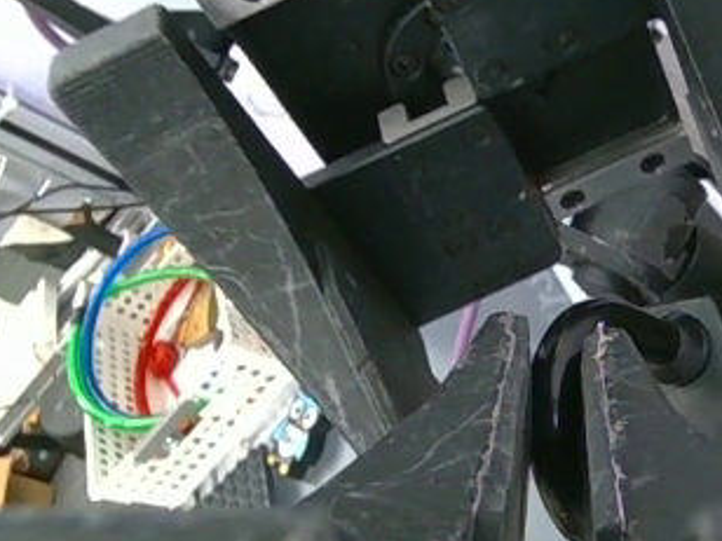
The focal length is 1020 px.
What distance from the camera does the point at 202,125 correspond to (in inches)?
6.82

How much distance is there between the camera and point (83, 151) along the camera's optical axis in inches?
30.80

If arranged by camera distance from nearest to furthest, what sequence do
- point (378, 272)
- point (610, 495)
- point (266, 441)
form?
1. point (610, 495)
2. point (378, 272)
3. point (266, 441)

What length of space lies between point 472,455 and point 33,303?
1328mm

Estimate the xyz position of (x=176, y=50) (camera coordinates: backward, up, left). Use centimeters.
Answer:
(-16.9, 3.5, 2.8)

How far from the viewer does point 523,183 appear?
0.21m

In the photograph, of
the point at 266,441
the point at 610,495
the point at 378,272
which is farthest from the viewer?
the point at 266,441

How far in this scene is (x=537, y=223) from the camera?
0.21 m

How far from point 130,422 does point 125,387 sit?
3.76 inches

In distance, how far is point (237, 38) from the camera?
19.6cm

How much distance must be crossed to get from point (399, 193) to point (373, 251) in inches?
0.60

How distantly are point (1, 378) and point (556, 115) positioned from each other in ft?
4.32

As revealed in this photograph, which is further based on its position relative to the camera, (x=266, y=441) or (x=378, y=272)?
(x=266, y=441)

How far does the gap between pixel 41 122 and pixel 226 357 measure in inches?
9.68

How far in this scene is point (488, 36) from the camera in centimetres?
18.3

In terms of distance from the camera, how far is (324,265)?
184mm

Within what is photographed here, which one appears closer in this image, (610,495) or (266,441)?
(610,495)

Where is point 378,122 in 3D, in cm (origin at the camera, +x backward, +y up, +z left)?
(-20.8, 3.0, -0.4)

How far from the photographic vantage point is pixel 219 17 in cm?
18.5

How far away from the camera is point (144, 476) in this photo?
96.8 centimetres

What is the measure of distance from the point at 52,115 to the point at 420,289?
60.4 centimetres

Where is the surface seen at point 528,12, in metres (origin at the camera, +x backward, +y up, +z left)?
(-0.180, 0.047, -0.030)
